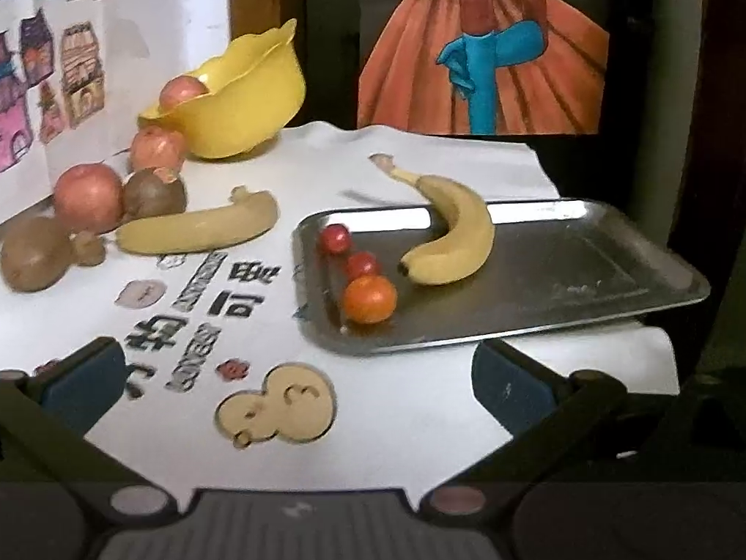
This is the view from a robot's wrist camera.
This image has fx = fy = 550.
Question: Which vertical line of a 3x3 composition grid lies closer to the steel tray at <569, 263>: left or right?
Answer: Right

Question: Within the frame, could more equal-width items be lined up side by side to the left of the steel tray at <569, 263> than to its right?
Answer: Yes

